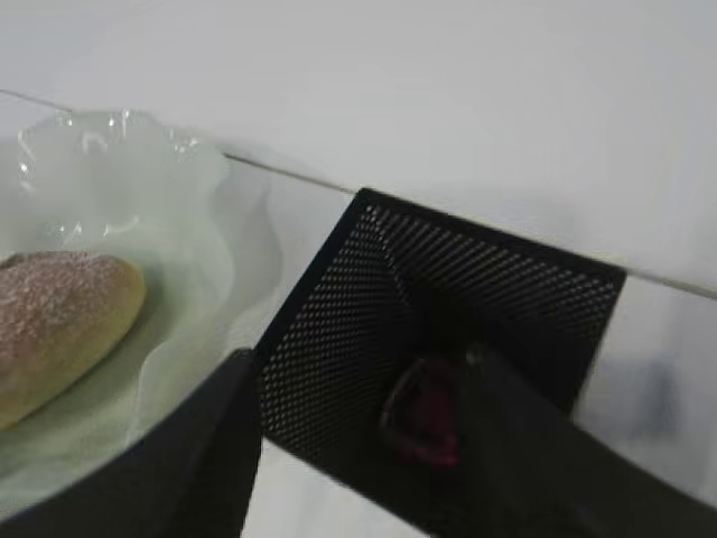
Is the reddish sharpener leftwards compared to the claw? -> No.
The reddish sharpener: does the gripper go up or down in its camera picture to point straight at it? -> Down.
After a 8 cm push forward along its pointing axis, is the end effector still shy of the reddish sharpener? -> No.
